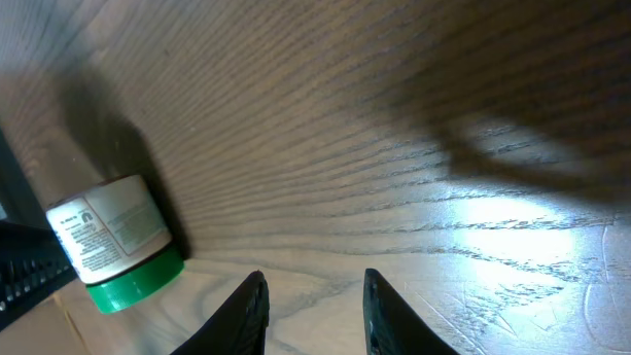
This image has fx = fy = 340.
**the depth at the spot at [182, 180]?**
22.7 cm

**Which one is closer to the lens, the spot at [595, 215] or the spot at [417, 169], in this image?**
The spot at [595, 215]

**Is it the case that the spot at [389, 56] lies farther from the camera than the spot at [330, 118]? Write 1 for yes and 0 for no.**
0

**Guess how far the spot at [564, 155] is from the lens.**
9.2 cm

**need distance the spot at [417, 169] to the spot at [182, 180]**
16.6 cm

